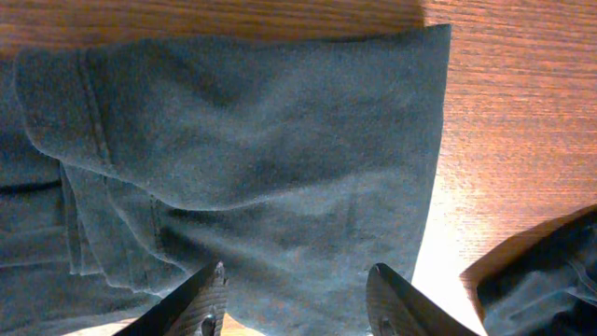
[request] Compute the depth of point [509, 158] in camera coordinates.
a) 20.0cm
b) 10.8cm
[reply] a) 20.0cm
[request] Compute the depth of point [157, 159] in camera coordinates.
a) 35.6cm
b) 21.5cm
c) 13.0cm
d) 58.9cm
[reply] c) 13.0cm
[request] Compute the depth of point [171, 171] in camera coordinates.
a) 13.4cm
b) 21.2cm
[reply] a) 13.4cm
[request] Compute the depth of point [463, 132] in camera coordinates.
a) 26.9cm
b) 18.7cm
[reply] b) 18.7cm
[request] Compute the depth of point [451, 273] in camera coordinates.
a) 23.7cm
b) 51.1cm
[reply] a) 23.7cm
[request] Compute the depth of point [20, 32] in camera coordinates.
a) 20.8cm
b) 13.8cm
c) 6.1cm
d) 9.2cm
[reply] b) 13.8cm
